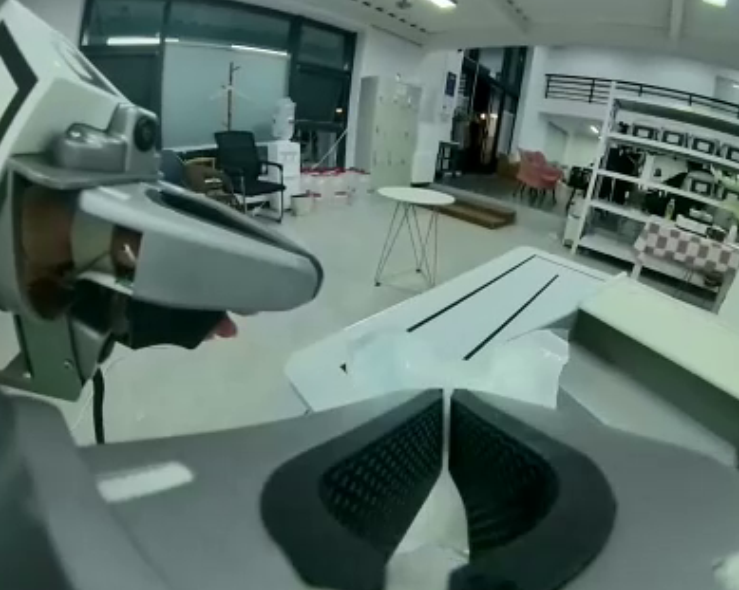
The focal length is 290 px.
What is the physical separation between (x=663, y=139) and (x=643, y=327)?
317.3 centimetres

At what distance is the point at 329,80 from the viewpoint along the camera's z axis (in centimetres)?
347.9

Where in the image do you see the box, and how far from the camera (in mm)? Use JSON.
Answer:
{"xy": [673, 350], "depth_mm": 175}

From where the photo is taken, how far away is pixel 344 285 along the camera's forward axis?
1986 millimetres

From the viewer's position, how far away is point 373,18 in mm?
2922

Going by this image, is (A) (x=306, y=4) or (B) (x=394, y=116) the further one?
(B) (x=394, y=116)

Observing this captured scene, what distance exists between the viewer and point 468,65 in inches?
148.19

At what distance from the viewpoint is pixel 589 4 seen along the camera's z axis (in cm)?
139.2

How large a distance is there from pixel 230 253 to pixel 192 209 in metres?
0.06

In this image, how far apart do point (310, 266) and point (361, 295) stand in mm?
1759

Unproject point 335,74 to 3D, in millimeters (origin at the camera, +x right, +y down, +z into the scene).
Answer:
(-663, -3095, 3475)

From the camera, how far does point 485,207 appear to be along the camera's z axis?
3512 mm

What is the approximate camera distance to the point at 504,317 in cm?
36.0

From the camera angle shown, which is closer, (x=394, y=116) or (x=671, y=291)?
(x=671, y=291)

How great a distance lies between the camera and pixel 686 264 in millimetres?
1021

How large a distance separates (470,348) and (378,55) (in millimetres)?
4572

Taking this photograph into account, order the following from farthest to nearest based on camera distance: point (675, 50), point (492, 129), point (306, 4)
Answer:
1. point (492, 129)
2. point (306, 4)
3. point (675, 50)

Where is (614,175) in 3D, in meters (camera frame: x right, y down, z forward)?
(2.520, -1.216, 2.092)
